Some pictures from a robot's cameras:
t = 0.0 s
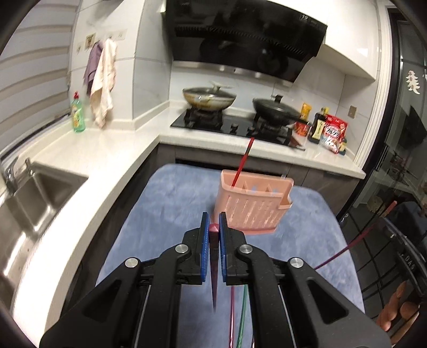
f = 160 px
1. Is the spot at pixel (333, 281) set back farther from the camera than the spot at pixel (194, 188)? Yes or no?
no
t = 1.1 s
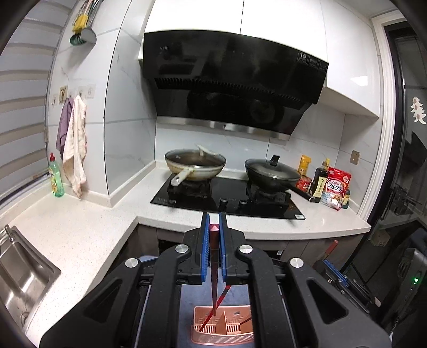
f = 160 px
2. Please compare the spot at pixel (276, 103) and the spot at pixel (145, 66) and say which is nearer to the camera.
the spot at pixel (145, 66)
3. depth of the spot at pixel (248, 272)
approx. 0.065 meters
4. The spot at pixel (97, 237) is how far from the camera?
approx. 0.428 meters
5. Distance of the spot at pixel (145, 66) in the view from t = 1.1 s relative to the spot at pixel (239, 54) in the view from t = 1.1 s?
approx. 0.441 meters
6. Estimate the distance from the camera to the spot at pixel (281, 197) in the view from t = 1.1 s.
approx. 0.875 meters
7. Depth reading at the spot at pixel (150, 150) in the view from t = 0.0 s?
approx. 0.636 meters
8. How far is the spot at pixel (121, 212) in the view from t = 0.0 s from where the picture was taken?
approx. 0.465 meters
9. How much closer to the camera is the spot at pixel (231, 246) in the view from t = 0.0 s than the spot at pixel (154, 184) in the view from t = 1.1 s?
0.811 meters
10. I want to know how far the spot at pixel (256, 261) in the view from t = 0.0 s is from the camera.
approx. 0.065 meters
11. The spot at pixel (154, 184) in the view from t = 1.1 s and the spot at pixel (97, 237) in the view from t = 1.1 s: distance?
approx. 0.494 meters
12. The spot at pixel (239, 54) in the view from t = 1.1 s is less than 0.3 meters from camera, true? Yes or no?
no
